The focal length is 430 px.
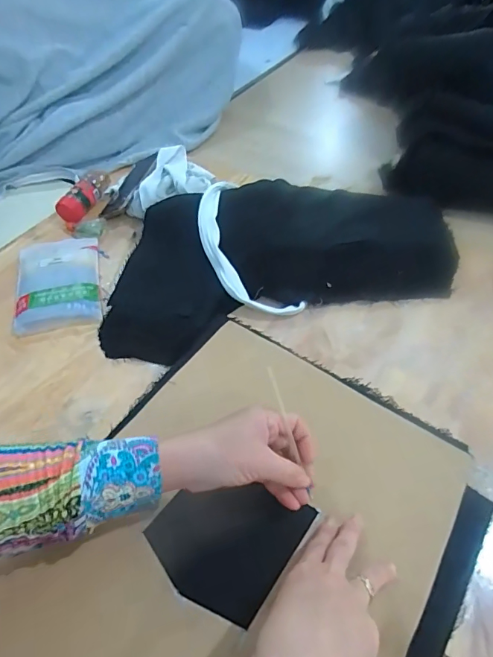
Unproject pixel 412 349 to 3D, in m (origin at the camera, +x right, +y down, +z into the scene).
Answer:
(0.203, 0.026, 0.524)

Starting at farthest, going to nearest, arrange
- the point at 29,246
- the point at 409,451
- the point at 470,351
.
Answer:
1. the point at 29,246
2. the point at 470,351
3. the point at 409,451

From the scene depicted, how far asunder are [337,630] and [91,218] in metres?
0.655

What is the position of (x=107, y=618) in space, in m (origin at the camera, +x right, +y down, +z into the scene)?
(-0.111, 0.231, 0.341)

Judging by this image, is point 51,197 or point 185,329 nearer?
point 185,329

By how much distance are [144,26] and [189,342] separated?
67.2 cm

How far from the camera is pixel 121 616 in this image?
1.123 feet

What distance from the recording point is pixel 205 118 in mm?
864

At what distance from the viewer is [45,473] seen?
322mm

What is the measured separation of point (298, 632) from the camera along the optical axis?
257 mm

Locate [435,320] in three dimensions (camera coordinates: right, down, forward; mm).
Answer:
(243, -10, 550)

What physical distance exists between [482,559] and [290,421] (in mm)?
211

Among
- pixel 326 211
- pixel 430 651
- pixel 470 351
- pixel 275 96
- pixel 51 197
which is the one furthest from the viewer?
pixel 275 96

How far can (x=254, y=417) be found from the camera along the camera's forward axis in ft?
1.206

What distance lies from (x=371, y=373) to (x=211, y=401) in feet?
0.628

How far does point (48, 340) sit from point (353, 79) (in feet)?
2.956

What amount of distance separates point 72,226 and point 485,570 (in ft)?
2.285

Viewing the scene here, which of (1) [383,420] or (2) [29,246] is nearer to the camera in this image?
(1) [383,420]

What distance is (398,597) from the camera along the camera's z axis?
346 millimetres

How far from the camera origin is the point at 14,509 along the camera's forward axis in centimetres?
30.9

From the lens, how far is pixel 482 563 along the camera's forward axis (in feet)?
1.240

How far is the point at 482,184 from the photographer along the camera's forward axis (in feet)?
2.240
